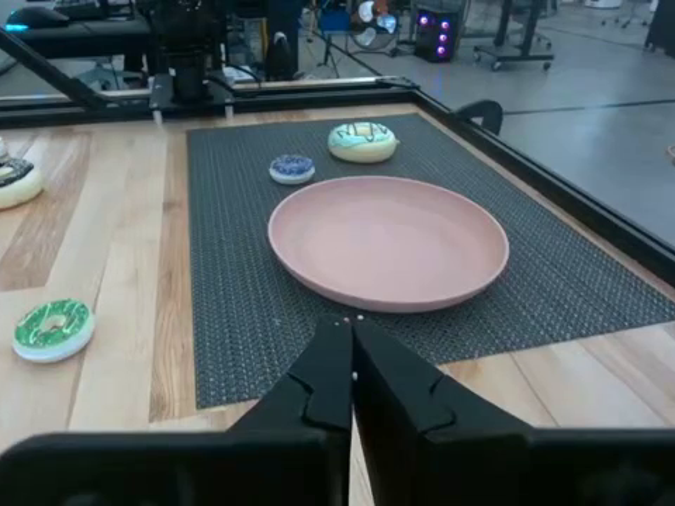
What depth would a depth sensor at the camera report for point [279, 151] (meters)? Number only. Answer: 0.583
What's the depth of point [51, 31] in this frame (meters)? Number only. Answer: 0.843
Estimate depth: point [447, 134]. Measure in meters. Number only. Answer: 0.654
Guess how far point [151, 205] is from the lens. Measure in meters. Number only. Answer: 0.455
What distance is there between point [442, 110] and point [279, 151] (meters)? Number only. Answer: 0.271
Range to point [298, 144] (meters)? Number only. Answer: 0.603
